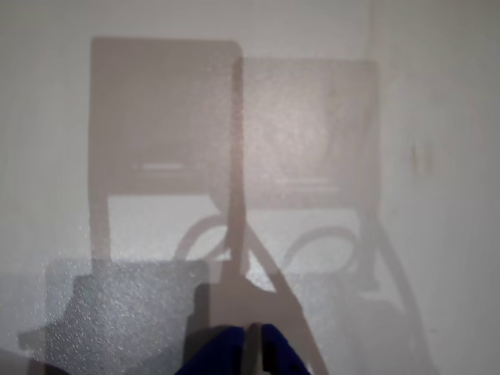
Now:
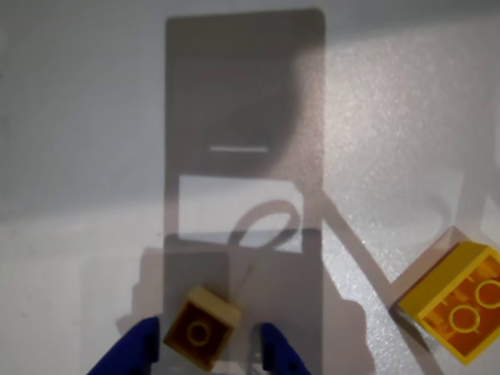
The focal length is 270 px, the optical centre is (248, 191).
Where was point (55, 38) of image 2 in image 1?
out of view
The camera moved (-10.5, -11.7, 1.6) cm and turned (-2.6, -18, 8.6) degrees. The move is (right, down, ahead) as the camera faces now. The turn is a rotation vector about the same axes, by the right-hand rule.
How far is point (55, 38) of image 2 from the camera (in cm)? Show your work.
Same point in image 1: out of view, so can't triangulate
Depth by eye ≈ 14.2 cm
